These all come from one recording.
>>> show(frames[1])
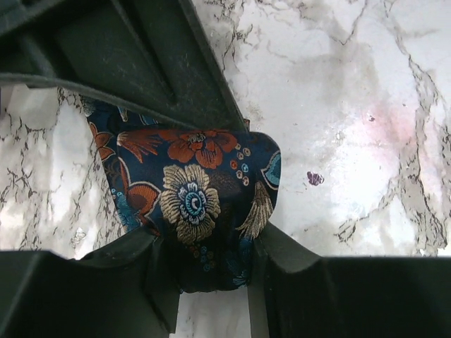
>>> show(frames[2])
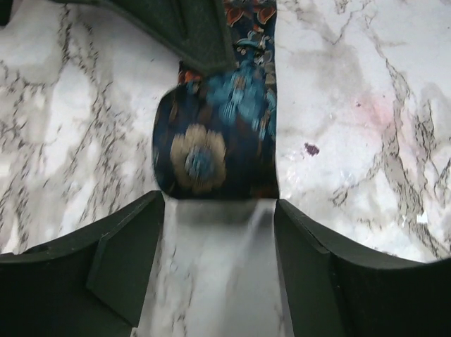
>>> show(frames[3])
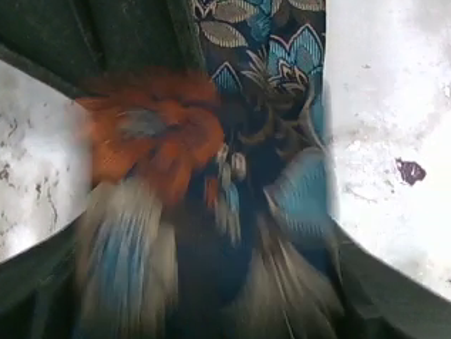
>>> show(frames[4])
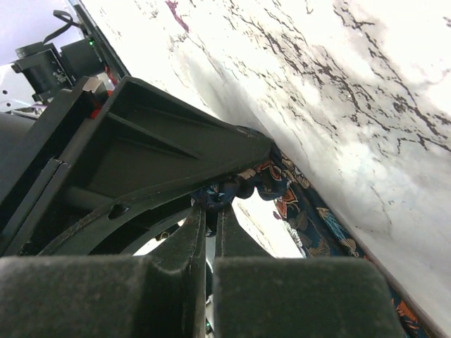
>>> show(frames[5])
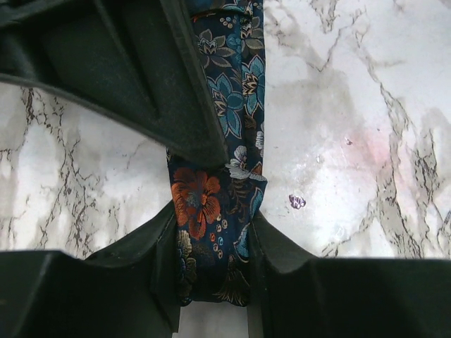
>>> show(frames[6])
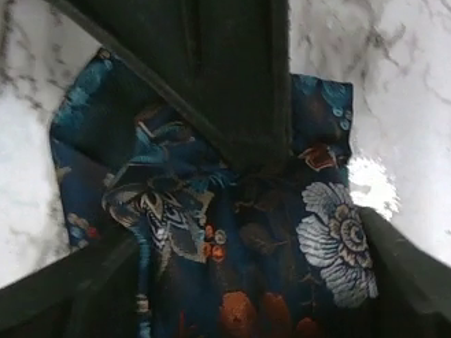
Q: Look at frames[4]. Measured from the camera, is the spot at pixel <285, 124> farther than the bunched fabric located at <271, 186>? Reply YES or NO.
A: NO
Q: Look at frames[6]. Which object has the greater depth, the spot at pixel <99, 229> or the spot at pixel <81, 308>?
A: the spot at pixel <99, 229>
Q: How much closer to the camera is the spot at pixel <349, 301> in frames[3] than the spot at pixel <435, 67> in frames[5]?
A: 99 mm
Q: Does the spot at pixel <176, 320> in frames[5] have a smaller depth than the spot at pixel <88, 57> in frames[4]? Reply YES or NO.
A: YES
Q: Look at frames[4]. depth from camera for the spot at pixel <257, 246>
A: approximately 85 mm
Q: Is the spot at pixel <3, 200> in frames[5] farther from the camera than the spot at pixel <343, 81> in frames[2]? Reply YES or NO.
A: NO
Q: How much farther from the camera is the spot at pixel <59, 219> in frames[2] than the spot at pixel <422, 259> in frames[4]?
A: 48 mm
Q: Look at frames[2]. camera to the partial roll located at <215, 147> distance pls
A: approximately 122 mm
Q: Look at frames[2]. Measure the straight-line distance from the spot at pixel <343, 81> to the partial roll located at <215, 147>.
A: approximately 121 mm
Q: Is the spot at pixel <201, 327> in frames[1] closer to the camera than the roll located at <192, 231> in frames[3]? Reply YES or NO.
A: NO
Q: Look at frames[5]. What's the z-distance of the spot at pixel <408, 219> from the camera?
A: approximately 154 mm
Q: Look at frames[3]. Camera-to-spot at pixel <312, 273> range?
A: approximately 98 mm
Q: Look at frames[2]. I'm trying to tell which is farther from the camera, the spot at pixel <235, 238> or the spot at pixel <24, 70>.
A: the spot at pixel <24, 70>
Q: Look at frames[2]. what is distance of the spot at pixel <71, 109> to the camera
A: approximately 167 mm
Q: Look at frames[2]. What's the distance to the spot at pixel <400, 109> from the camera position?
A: approximately 186 mm
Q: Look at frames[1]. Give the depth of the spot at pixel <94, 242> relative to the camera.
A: approximately 159 mm
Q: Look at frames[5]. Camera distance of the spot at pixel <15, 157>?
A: approximately 161 mm
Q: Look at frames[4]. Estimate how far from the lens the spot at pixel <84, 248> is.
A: approximately 110 mm
